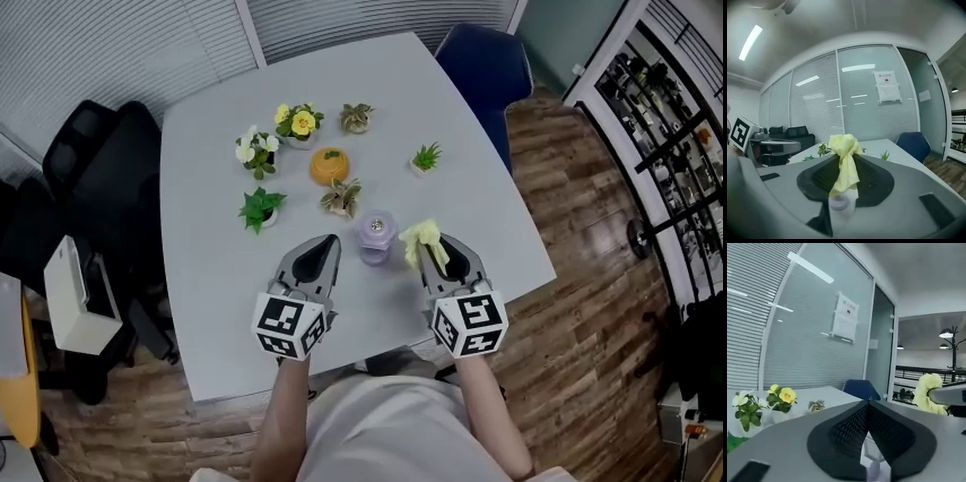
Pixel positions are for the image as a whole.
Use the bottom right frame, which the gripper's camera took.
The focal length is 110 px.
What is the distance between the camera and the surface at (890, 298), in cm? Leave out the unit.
181.0
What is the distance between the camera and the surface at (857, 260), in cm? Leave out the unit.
106.5
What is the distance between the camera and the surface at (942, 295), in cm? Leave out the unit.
136.0
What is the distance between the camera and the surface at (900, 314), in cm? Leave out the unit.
206.3
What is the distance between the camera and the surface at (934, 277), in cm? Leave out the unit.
141.9
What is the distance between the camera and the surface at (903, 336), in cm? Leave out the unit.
308.8
